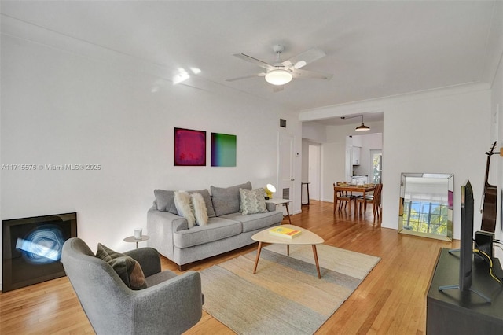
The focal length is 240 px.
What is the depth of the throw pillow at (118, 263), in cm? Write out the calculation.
Edge pixels: (99, 243), (146, 287)
Physical span ≈ 40.2 cm
Span in pixels = √((146 − 99)² + (287 − 243)²) = 64 px
Distance = focal length × physical span ÷ span in pixels = 240 × 40.2 ÷ 64 = 150.8 cm
